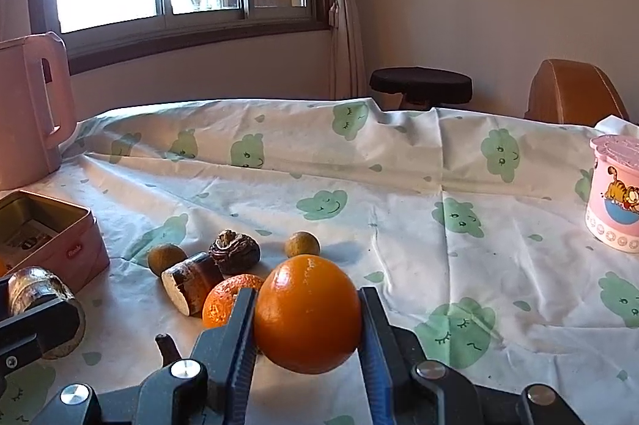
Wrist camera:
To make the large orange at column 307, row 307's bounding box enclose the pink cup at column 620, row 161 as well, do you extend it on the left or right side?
Right
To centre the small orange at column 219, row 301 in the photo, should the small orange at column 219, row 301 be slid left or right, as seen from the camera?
Right
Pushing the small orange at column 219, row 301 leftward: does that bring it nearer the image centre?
No
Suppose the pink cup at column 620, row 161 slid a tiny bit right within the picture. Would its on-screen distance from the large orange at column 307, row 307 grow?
Yes
